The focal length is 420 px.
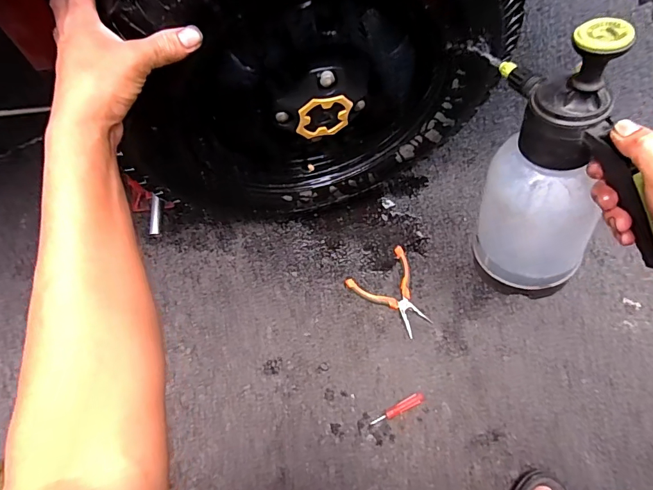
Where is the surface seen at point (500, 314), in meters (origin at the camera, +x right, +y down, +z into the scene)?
(0.294, 0.118, 0.717)

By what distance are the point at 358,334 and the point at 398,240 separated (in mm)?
185

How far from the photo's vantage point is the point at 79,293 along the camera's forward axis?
0.876 feet

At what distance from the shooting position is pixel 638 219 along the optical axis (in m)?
0.35

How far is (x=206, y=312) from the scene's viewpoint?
0.70 m

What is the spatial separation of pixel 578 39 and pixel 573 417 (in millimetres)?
583

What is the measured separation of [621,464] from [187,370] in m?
0.68

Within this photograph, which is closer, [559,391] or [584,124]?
[584,124]

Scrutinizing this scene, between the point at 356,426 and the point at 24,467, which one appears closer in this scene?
the point at 24,467

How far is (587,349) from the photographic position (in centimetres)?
70.2

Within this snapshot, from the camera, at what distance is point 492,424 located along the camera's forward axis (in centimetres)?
65.8

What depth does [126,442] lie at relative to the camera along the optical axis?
0.814 ft

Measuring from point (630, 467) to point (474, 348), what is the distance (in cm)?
27.8

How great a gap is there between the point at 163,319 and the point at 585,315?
0.71 m

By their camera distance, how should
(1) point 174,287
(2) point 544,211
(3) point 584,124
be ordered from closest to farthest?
(3) point 584,124
(2) point 544,211
(1) point 174,287

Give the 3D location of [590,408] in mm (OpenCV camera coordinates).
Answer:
(418, 259, 670)

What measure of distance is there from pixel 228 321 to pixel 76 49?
466 millimetres

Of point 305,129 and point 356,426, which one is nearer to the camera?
point 305,129

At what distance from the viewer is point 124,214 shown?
0.32m

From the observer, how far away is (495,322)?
2.339 ft

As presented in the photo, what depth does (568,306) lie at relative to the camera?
2.388ft

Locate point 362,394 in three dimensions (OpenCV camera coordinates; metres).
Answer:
(0.056, 0.234, 0.662)

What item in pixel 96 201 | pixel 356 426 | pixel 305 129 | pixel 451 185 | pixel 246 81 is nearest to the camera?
pixel 96 201
